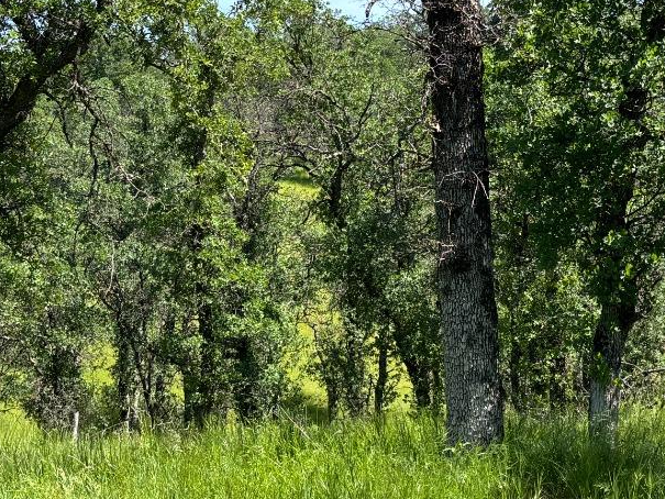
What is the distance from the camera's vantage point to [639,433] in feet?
29.2

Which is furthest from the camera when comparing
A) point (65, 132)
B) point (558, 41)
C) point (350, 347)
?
point (350, 347)

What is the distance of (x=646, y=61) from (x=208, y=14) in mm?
5333

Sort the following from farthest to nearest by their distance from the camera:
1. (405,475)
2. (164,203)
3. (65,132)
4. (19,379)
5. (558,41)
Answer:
1. (19,379)
2. (164,203)
3. (65,132)
4. (558,41)
5. (405,475)

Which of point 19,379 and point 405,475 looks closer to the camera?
point 405,475

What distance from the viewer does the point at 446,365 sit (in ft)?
25.3

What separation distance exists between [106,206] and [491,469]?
1280 centimetres

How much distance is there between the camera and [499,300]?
1739 centimetres

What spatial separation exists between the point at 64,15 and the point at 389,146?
667cm

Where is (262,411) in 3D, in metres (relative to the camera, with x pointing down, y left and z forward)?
(3.59, 1.67, 20.72)

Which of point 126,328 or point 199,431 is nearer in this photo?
point 199,431

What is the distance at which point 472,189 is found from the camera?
24.2 feet

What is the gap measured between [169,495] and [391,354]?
1885 cm

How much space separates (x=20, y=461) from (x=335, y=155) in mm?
11586

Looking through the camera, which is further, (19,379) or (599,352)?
(19,379)

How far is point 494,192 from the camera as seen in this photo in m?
12.2

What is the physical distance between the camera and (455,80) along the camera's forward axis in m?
7.33

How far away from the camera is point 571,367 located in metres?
24.9

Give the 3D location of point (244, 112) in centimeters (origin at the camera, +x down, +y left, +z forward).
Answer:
(-321, 207, 2028)

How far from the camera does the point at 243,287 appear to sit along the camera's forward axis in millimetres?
18835

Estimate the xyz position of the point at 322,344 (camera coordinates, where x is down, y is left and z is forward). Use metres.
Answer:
(2.72, 0.38, 27.00)

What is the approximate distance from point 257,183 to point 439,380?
7.01 metres

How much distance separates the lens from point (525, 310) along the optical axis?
16528mm
